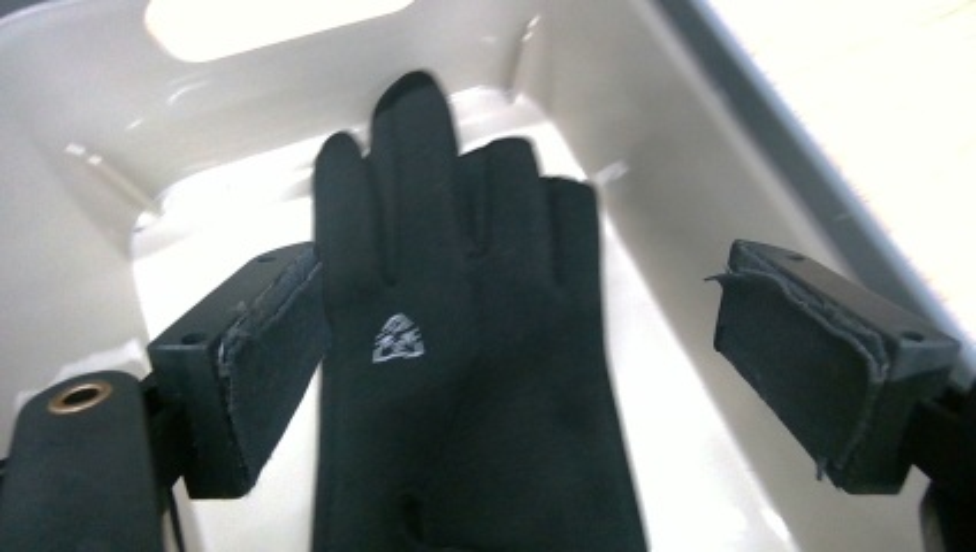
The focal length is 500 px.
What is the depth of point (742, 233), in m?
0.146
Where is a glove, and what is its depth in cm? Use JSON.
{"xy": [473, 458], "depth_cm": 16.4}
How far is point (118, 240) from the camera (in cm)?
18.0
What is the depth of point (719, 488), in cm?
17.0
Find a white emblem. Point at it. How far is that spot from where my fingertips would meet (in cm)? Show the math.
Where the fingertips would meet: pixel (532, 285), depth ≈ 11.2 cm
White emblem: pixel (397, 339), depth ≈ 17.5 cm
Ahead = object depth - fingertip depth = 17.5 - 11.2 = 6.3 cm
Right of the fingertips ≈ -4.2 cm
Down from the fingertips ≈ 2.0 cm
Distance = √(ahead² + right² + down²) = √(6.3² + (-4.2)² + 2.0²) = 7.8 cm
